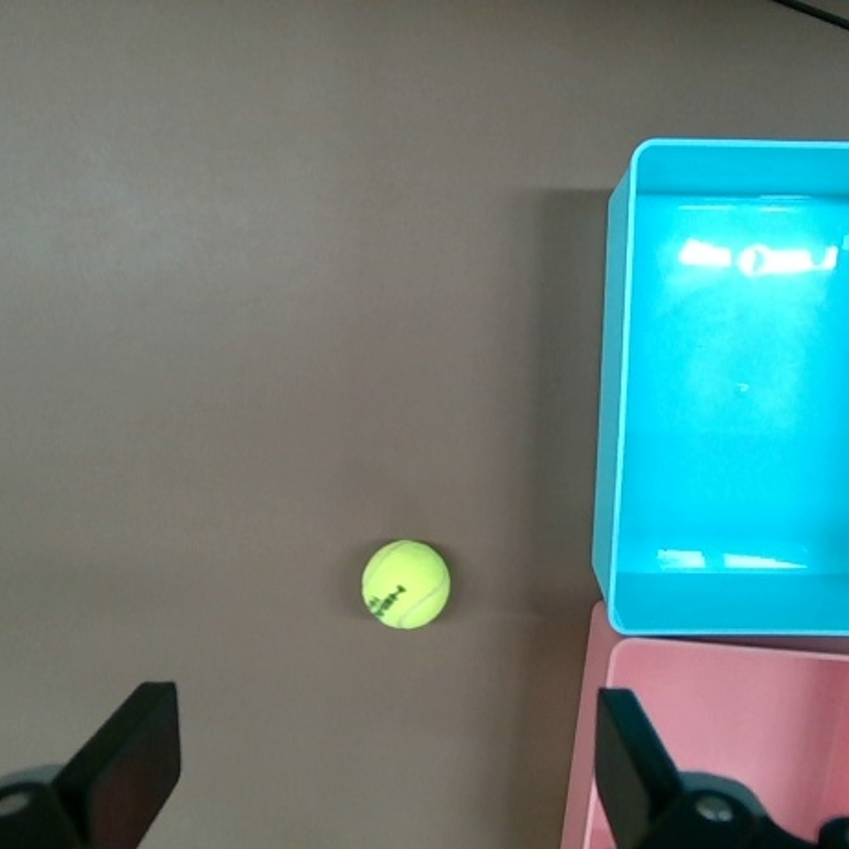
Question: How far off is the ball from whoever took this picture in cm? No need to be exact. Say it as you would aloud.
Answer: fifty centimetres

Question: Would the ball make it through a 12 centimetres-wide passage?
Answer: yes

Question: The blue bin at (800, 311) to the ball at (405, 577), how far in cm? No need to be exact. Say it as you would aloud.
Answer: thirty-five centimetres

